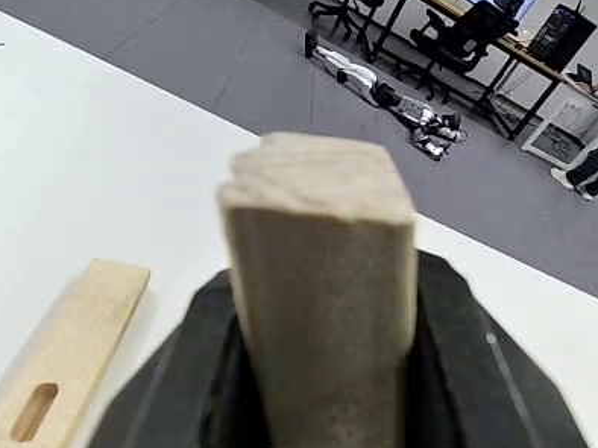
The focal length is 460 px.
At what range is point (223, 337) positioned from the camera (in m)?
0.06

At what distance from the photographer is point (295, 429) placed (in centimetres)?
6.9

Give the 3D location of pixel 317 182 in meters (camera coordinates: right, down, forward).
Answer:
(0.003, -0.005, 0.062)

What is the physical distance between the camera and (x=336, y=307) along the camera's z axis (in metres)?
0.06

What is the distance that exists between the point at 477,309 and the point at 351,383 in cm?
2.1

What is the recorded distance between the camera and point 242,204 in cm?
5.6

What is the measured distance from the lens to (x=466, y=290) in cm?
6.9

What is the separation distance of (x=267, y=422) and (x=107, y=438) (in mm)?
25

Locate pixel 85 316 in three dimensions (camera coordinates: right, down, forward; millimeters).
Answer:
(-127, 56, 273)

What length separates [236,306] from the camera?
63 mm

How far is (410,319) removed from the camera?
61mm

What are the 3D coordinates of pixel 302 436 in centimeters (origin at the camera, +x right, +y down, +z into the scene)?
(0.1, 3.3, 6.9)

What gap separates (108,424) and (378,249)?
0.04 m

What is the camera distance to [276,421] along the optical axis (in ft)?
0.22

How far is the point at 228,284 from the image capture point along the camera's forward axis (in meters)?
0.07
